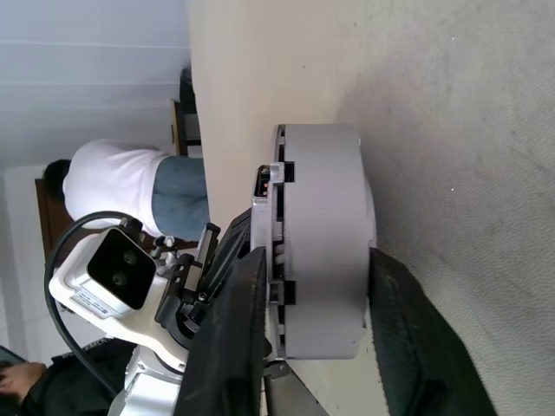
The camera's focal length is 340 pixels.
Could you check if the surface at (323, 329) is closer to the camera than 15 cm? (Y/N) Y
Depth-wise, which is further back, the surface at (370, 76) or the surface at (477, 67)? surface at (370, 76)
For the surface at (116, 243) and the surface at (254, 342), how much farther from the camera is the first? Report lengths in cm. 13.7
